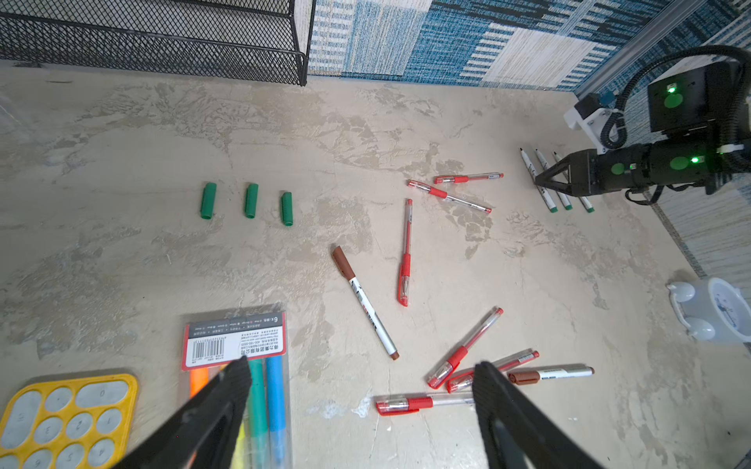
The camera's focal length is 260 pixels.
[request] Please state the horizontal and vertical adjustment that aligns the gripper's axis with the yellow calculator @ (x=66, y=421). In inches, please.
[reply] 9.3 inches to the left, 5.3 inches down.
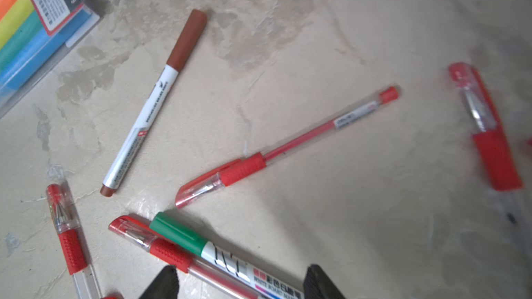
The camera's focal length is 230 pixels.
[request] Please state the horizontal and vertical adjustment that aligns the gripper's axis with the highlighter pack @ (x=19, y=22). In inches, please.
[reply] 7.6 inches to the left, 3.6 inches up.
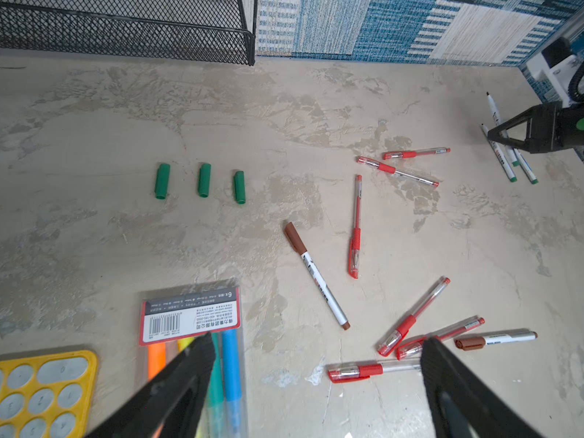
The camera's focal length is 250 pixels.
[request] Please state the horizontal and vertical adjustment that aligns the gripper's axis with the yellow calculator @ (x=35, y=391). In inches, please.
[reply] 9.4 inches to the left, 5.1 inches down.
